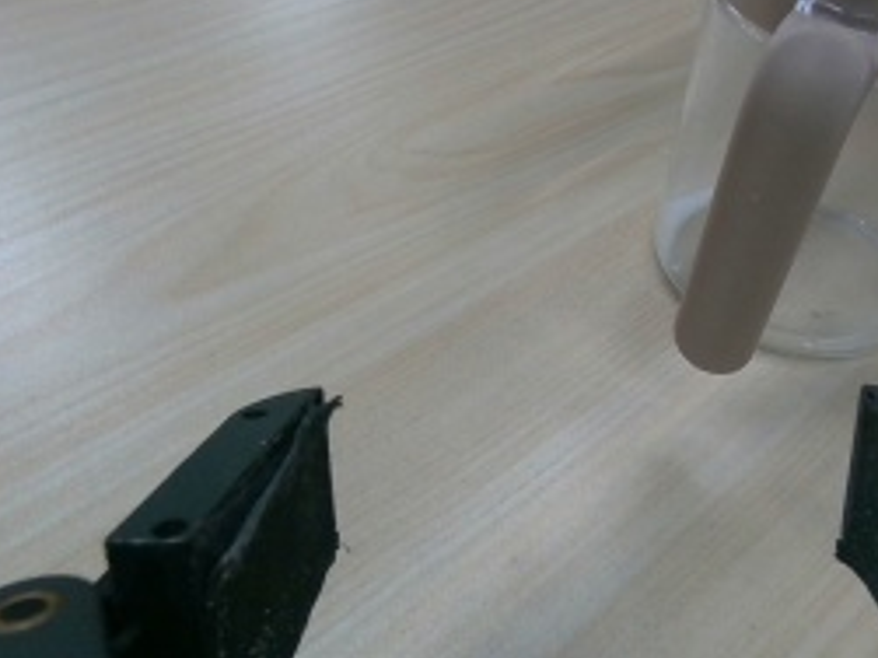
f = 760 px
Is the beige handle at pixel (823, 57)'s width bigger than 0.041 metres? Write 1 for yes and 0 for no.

0

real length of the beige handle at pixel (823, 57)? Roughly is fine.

~0.07 metres

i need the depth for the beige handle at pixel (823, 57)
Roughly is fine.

~0.12 metres

